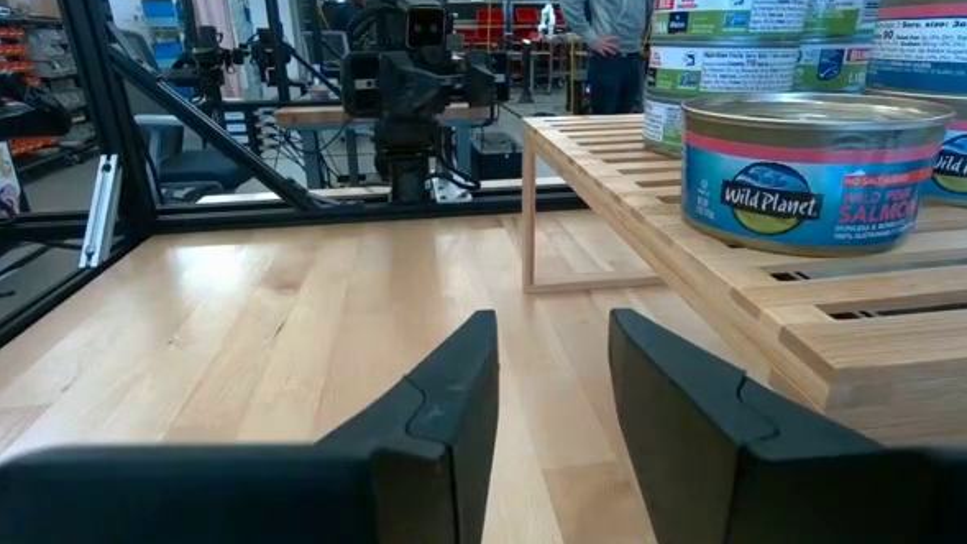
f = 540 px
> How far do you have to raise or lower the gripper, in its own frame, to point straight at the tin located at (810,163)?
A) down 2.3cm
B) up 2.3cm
B)
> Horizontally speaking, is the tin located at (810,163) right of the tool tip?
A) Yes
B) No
A)
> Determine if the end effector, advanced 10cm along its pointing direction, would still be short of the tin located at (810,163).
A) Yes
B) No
B)
